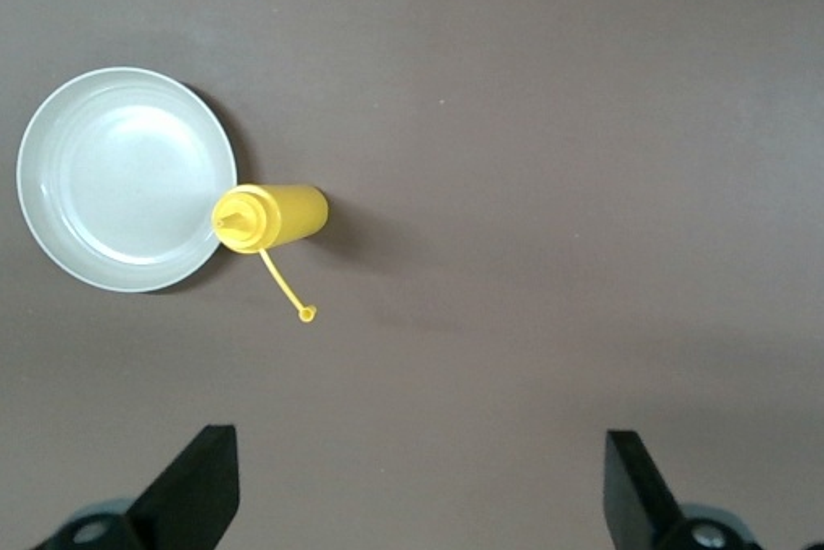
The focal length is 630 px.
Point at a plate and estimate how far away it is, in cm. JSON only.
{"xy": [127, 164], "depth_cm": 56.6}
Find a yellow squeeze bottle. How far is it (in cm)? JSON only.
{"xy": [257, 219], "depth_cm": 42.0}
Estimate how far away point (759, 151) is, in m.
0.552
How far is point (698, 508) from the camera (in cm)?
56.5
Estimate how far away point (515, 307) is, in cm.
56.9
